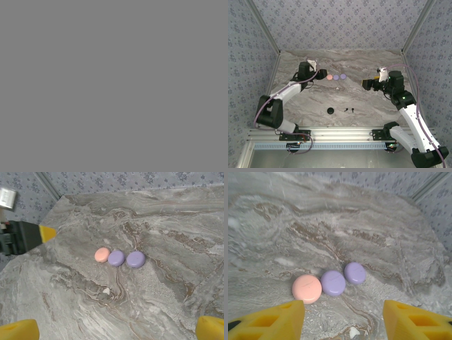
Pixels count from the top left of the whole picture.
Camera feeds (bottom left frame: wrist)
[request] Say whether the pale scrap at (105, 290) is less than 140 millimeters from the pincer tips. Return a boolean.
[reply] false
